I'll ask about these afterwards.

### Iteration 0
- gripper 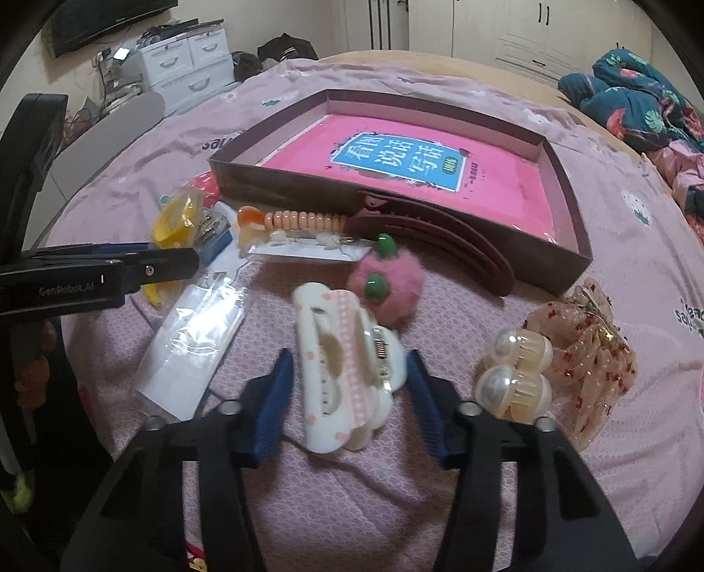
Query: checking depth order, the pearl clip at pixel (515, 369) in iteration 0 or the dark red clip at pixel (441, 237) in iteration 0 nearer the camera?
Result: The pearl clip

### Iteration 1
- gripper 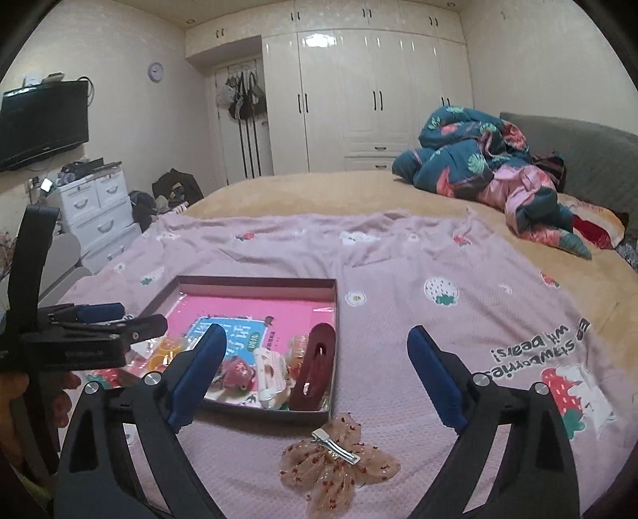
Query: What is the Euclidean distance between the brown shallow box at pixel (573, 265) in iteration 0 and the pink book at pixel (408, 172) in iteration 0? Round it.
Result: 0.16 m
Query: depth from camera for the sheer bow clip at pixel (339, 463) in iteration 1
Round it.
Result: 0.14 m
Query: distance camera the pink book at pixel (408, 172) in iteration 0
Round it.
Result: 0.22 m
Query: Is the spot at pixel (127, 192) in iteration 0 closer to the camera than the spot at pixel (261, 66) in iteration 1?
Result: Yes
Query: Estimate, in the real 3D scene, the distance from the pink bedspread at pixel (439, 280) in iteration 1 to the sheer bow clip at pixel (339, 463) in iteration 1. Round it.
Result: 0.34 m
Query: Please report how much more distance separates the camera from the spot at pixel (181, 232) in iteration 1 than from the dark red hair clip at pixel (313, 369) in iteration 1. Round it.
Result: 0.46 m
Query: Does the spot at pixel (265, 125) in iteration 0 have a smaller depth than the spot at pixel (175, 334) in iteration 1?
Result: Yes
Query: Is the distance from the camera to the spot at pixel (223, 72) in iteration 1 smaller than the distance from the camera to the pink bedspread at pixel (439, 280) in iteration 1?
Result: No
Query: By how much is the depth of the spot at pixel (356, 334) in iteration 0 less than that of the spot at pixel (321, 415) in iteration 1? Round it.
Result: 0.08 m
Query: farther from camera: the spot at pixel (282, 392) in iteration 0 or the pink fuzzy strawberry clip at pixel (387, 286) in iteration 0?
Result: The pink fuzzy strawberry clip at pixel (387, 286) in iteration 0
